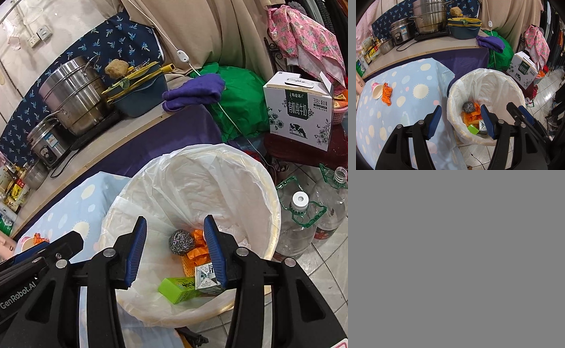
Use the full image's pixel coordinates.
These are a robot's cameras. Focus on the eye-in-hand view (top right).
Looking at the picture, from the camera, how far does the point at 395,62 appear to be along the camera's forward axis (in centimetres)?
36.1

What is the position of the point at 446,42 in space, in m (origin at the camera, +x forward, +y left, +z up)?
(0.446, 0.086, 0.260)

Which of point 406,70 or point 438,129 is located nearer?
point 438,129

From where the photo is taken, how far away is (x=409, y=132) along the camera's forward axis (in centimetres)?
6.1

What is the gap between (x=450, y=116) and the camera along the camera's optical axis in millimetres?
189

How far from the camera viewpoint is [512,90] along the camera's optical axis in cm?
25.5

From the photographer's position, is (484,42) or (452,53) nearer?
(484,42)

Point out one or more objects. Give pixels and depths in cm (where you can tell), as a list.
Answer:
- crumpled orange wrapper [387, 94]
- blue spotted tablecloth [408, 104]: 22.8 cm
- counter [434, 45]: 42.5 cm
- white-lined trash bin [493, 83]: 31.0 cm
- steel scourer [469, 107]: 35.2 cm
- paper cup [377, 90]

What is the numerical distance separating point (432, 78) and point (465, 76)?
0.14 m

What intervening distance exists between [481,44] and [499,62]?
32.0 centimetres

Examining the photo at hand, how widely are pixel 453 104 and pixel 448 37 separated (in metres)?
0.50

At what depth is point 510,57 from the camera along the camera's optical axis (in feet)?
1.93

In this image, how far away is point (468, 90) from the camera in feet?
1.03

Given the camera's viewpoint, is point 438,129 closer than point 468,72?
Yes

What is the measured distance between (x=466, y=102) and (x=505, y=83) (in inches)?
7.66

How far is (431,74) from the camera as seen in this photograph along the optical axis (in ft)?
1.06

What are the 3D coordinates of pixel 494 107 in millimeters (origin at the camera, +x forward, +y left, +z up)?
(370, -172, -115)

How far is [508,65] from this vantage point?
0.63 m
